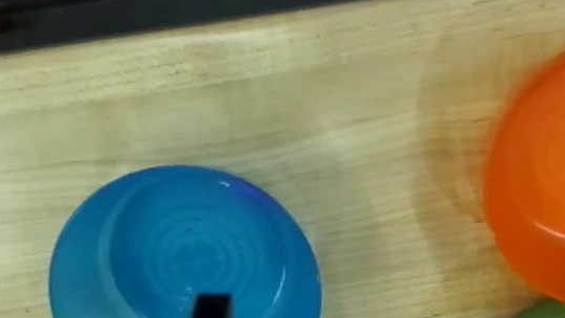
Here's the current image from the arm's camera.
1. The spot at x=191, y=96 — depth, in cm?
35.8 cm
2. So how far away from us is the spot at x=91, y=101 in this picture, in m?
0.360 m
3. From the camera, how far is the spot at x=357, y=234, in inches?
14.6 in
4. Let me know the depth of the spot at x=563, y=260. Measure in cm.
35.0 cm
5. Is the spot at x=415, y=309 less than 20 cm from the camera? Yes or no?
No
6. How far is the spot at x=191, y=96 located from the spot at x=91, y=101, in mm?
46 mm
